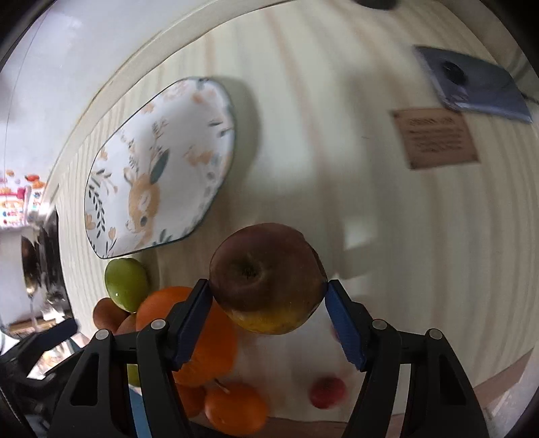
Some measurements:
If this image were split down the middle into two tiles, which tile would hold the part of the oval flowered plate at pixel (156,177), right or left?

left

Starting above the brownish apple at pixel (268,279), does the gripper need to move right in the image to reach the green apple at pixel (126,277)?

no

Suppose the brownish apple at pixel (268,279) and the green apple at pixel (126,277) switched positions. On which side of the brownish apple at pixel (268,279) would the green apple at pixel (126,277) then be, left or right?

right

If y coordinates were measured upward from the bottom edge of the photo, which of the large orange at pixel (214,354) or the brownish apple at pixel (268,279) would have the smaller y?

the large orange

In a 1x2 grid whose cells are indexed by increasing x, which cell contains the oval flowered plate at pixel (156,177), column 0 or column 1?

column 0

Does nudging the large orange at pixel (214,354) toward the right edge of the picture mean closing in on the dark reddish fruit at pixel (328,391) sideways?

yes

